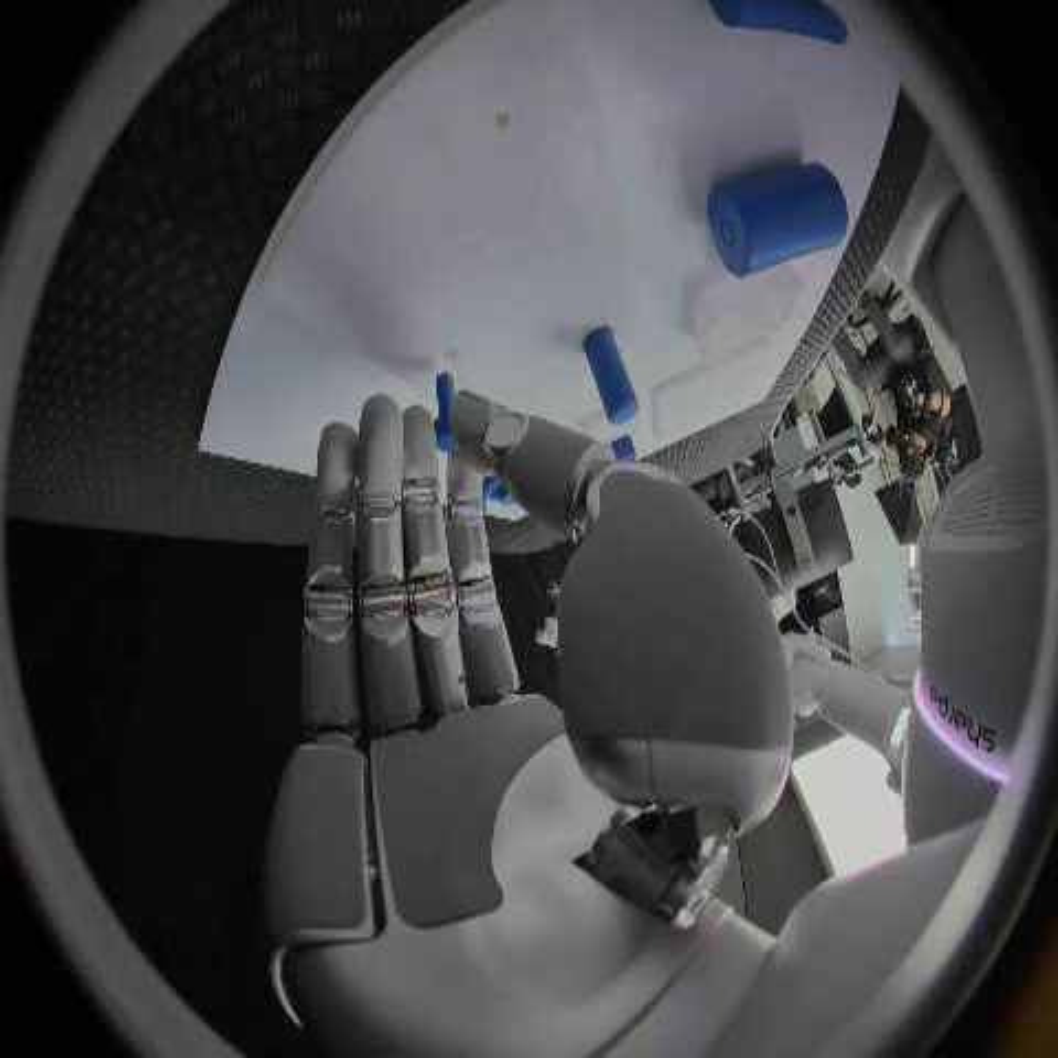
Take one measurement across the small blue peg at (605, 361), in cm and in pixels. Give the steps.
Actual span ≈ 4.2 cm
Opposite edges: (594, 328), (627, 422)
Span in pixels = √((627 − 594)² + (422 − 328)²) = 100 px
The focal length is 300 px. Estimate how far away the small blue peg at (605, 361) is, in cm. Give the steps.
Distance from the camera = focal length × actual span / span in pixels = 300 × 4.2 / 100 = 12.6 cm
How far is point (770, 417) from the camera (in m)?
0.38
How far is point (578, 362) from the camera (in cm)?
15.7
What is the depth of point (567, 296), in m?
0.12
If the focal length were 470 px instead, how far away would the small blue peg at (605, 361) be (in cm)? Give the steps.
Distance from the camera = focal length × actual span / span in pixels = 470 × 4.2 / 100 = 19.7 cm
